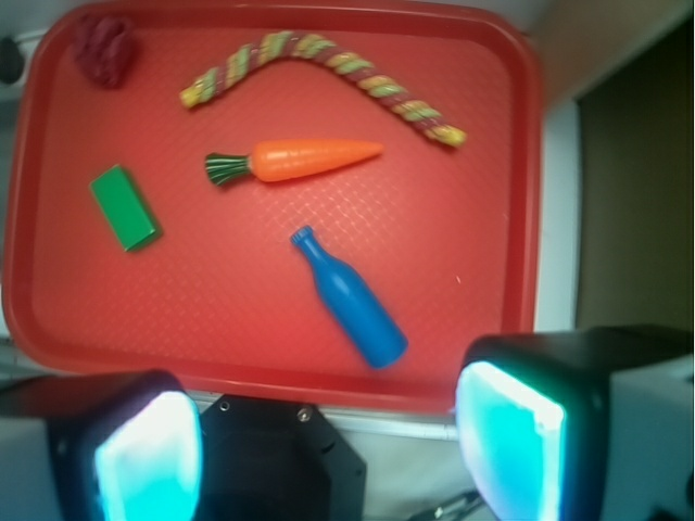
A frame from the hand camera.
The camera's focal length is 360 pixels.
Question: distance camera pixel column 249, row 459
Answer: 24.5 cm.

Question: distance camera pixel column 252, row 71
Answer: 27.9 cm.

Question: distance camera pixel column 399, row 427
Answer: 27.3 cm.

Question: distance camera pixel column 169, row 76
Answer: 28.1 cm.

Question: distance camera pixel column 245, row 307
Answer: 27.5 cm.

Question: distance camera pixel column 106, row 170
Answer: 27.2 cm.

